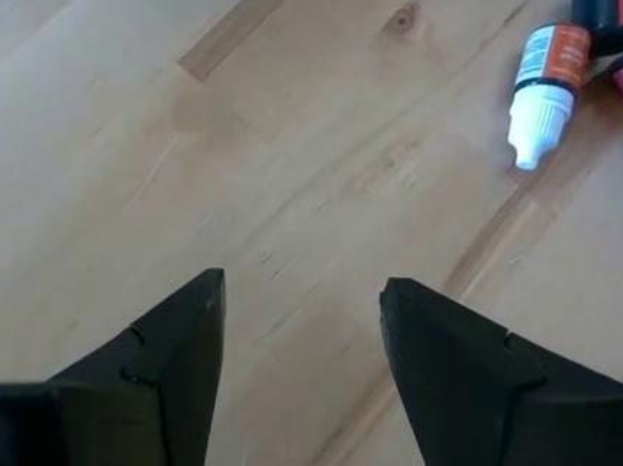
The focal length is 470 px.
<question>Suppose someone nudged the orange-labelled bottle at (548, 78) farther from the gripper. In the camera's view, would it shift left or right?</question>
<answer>Right</answer>
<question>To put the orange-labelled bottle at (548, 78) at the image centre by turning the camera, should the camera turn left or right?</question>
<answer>Right</answer>
